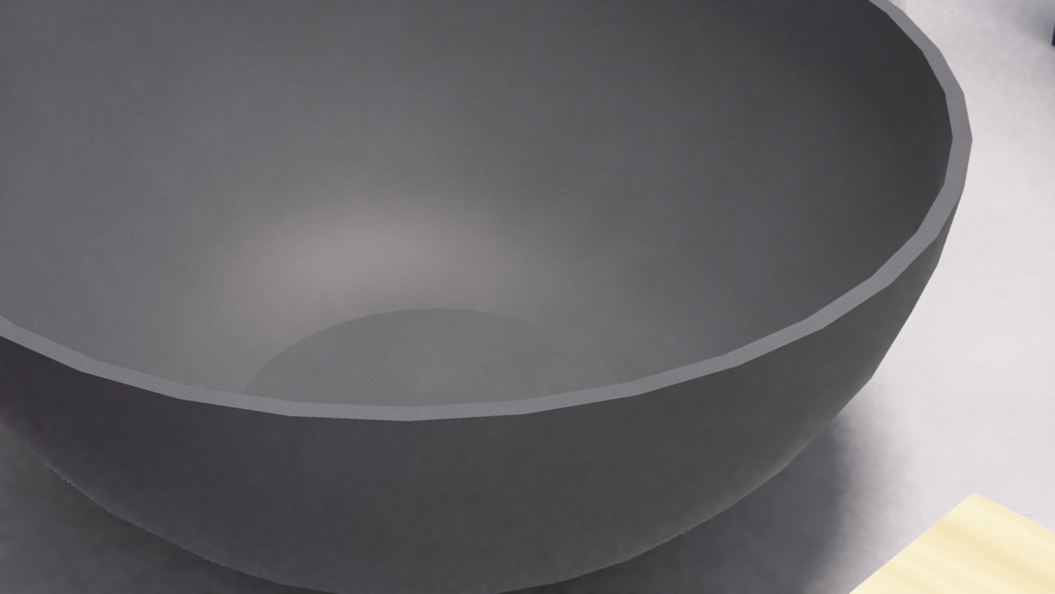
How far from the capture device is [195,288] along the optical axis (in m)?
0.413

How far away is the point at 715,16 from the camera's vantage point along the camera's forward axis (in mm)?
417

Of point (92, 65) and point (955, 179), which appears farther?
point (92, 65)

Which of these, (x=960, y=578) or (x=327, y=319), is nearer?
(x=960, y=578)

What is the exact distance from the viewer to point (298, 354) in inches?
16.10

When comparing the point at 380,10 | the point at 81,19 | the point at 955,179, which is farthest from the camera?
the point at 380,10

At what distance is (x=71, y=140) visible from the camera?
0.404 m

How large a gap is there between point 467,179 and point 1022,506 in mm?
124

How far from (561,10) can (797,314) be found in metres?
0.083

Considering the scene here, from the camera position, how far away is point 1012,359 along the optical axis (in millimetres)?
415

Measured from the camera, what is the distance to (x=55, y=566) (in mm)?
366

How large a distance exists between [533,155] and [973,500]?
179 millimetres

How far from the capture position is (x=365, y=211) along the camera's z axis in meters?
0.432

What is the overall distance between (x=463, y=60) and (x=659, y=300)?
0.063 m

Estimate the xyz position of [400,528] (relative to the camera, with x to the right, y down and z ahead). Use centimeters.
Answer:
(-1.7, 3.1, 30.3)

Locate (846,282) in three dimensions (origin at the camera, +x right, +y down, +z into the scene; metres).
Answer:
(0.054, -0.002, 0.379)

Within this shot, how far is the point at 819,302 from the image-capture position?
1.259 feet

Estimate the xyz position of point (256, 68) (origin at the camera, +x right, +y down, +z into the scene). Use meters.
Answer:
(-0.051, -0.043, 0.429)

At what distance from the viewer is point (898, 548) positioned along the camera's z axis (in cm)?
37.0

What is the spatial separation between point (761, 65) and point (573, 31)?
0.132 ft

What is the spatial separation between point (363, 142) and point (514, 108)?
0.098ft

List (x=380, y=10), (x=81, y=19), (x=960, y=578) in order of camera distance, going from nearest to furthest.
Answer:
(x=960, y=578), (x=81, y=19), (x=380, y=10)

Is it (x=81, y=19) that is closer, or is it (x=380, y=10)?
(x=81, y=19)
